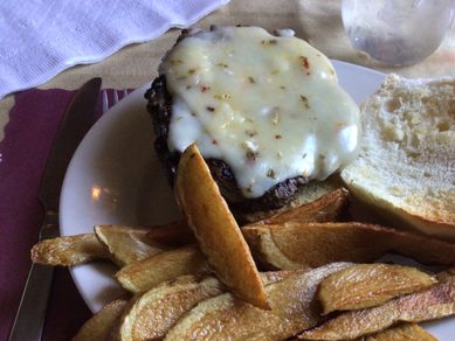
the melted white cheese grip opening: 12.0 cm
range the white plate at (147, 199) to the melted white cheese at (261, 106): 8.6 cm
